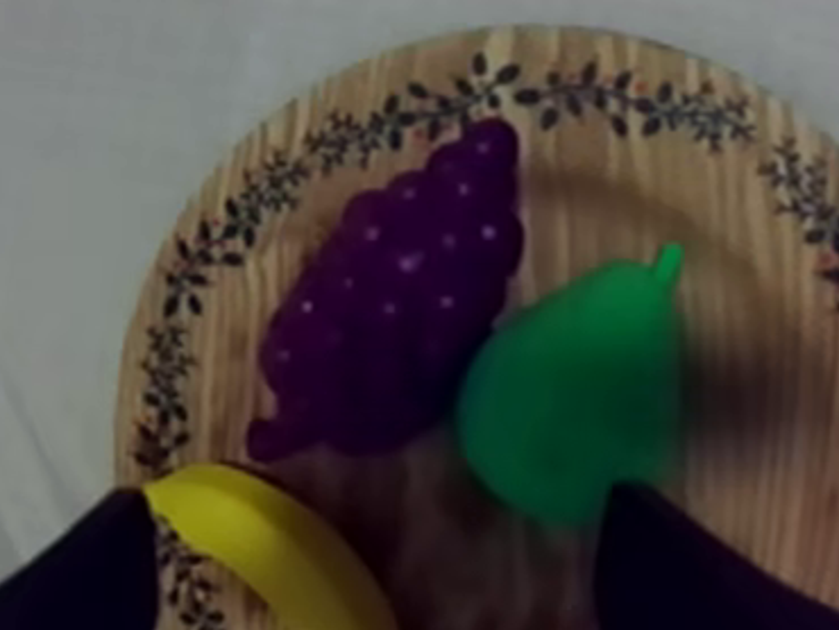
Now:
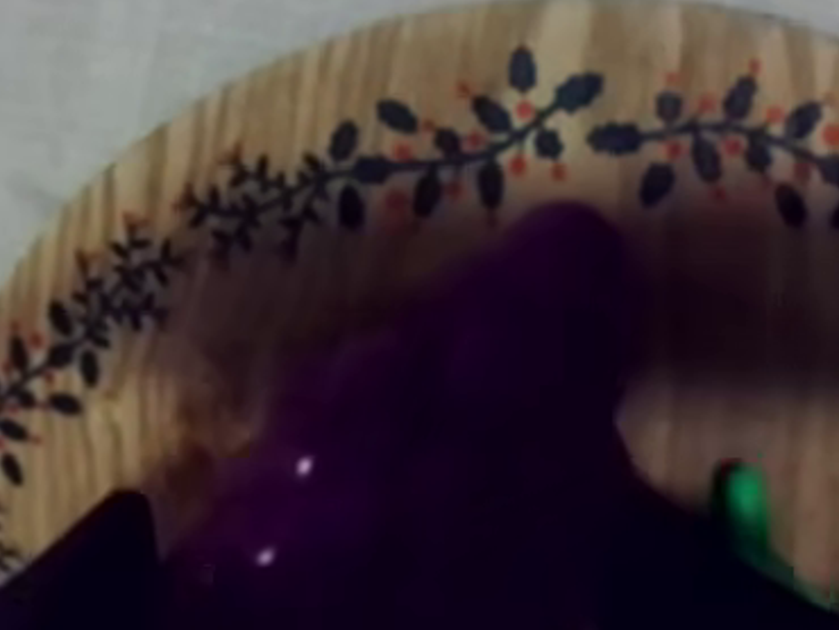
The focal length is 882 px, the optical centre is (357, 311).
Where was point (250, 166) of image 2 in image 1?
[342, 119]
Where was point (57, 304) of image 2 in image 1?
[230, 200]
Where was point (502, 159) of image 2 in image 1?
[471, 110]
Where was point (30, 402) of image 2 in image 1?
[210, 260]
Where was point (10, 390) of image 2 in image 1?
[197, 254]
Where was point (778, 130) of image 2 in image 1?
[610, 86]
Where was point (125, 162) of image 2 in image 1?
[272, 120]
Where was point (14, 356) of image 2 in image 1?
[202, 233]
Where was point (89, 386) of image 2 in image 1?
[248, 247]
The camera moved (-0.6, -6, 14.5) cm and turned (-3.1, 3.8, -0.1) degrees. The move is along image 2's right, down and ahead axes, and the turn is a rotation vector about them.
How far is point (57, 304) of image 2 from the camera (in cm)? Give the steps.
In image 1: (230, 200)
Lens distortion: too large to triangulate
Estimated depth ≈ 18.3 cm
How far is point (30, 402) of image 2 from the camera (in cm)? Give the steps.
In image 1: (210, 260)
Lens distortion: too large to triangulate
Estimated depth ≈ 18.9 cm
